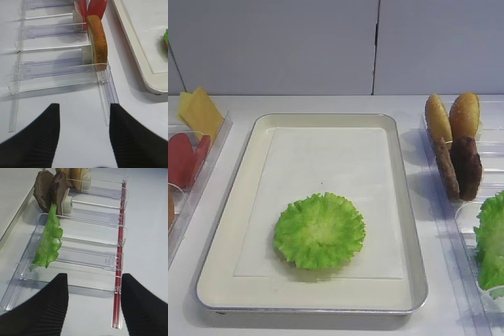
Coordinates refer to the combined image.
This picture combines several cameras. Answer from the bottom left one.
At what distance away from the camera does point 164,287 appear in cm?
30.8

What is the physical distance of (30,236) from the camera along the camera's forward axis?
0.362 metres

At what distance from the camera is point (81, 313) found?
0.916 feet

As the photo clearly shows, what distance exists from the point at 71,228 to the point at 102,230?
0.229 feet

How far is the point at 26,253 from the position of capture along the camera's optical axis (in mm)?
338

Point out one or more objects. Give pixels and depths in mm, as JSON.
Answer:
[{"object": "red strip", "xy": [119, 255], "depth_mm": 344}]

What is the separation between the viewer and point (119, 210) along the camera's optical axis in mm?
421

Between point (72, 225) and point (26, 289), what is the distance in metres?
0.165

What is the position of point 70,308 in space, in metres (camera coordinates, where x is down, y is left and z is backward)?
(0.091, 0.021, -0.283)

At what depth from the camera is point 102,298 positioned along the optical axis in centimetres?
29.3

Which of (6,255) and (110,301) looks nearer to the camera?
(110,301)

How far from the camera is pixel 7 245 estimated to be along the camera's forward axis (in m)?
0.348

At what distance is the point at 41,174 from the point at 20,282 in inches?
8.08

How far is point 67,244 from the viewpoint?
0.354 meters

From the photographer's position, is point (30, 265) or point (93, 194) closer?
point (30, 265)

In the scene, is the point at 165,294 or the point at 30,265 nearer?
the point at 30,265

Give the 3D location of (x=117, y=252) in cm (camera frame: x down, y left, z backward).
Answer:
(0.1, -6.8, -34.8)

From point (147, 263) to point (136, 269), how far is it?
28 mm
